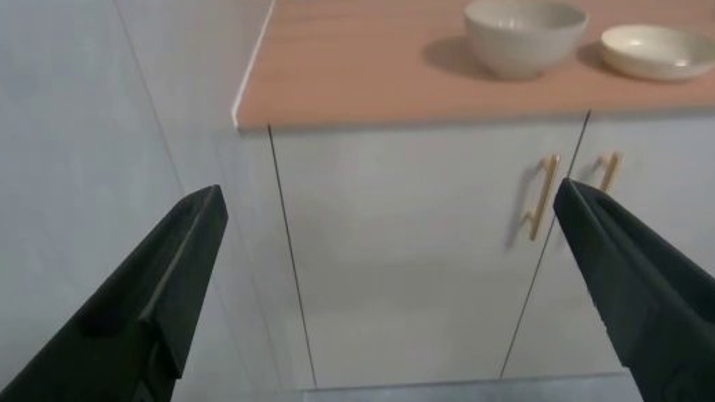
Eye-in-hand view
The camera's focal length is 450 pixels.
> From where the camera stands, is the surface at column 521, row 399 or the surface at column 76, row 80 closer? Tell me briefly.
The surface at column 76, row 80, by the look of it.
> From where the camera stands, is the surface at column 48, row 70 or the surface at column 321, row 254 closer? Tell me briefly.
The surface at column 48, row 70 sits closer.
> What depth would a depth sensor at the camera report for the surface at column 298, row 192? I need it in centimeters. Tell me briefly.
About 58.7 cm from the camera.
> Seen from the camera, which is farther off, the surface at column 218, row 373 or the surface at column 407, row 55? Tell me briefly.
The more distant is the surface at column 407, row 55.
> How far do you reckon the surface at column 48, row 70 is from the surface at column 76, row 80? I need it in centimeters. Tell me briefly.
About 1.9 cm, straight-line.
